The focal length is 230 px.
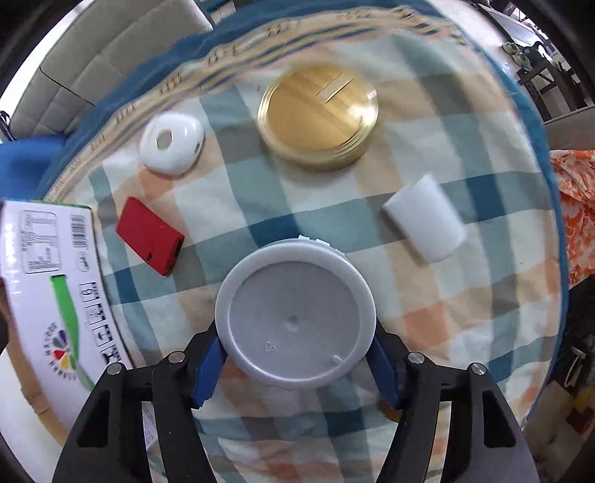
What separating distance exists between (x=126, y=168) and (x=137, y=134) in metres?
0.030

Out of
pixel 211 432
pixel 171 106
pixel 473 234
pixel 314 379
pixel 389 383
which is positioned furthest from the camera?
pixel 211 432

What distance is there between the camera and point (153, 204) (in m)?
0.141

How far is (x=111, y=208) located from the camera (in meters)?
0.149

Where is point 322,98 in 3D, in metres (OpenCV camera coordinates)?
(0.015, -0.082, 0.101)

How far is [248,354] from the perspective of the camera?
0.088m

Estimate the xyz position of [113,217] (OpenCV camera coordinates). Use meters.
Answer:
(-0.156, -0.030, 0.149)

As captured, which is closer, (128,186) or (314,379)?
(314,379)

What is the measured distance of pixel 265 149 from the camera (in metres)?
0.126

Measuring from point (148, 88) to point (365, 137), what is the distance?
18.5 centimetres

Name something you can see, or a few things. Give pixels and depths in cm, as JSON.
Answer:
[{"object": "red block", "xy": [149, 236], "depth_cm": 14.0}, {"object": "white rounded case", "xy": [171, 143], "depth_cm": 12.2}, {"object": "white round jar", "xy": [294, 320], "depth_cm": 8.7}, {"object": "gold lid", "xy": [318, 115], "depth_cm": 10.3}, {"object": "small white cylinder", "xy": [426, 223], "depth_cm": 10.0}]

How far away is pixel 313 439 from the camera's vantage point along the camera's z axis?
0.448 ft

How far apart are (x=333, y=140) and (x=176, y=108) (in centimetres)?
12.2

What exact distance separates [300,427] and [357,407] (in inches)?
1.84

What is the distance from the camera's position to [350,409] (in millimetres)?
131

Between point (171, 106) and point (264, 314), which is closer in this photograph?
point (264, 314)

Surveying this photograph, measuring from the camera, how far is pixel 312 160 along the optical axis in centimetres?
11.2

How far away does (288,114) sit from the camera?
0.345 ft
